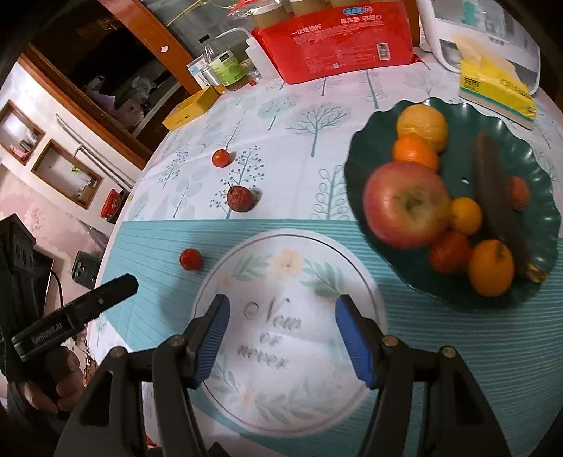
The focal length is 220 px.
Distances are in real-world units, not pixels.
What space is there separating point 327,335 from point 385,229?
0.095m

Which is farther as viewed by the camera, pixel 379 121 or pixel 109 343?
pixel 109 343

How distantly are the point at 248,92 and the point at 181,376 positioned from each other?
0.567 meters

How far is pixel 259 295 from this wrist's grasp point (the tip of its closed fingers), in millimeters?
79

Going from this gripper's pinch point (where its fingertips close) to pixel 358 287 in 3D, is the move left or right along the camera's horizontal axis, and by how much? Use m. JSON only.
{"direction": "right", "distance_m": 0.062}

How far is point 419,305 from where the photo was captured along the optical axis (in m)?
0.138

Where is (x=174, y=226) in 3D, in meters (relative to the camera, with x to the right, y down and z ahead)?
(-0.174, -0.025, 0.317)

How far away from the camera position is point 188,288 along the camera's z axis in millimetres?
248

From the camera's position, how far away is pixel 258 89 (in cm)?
42.6

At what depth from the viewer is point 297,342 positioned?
0.168 m

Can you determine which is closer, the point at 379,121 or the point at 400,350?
the point at 400,350

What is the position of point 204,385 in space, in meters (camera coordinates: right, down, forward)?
(-0.084, 0.156, 0.184)

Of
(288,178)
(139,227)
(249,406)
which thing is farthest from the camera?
(139,227)

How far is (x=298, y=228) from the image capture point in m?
0.215

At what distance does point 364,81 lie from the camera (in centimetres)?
27.9

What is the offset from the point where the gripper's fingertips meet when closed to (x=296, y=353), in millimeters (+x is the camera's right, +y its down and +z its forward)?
(11, 58, 35)

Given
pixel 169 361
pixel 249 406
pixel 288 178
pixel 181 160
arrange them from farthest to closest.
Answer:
pixel 181 160 → pixel 288 178 → pixel 249 406 → pixel 169 361

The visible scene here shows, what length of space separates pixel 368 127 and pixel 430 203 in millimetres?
135

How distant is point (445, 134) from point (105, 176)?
175.7 centimetres

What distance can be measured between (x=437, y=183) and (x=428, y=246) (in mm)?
45

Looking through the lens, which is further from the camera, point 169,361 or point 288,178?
point 288,178

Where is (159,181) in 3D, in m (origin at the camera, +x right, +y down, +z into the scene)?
(-0.283, -0.140, 0.427)

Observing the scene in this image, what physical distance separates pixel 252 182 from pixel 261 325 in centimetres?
17.9

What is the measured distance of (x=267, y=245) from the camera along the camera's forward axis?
0.730 feet

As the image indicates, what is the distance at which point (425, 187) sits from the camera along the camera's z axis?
0.109 meters

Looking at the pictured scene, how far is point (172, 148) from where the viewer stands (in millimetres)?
485

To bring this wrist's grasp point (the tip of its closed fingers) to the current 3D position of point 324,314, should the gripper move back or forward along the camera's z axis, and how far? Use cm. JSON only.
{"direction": "forward", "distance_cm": 4.0}
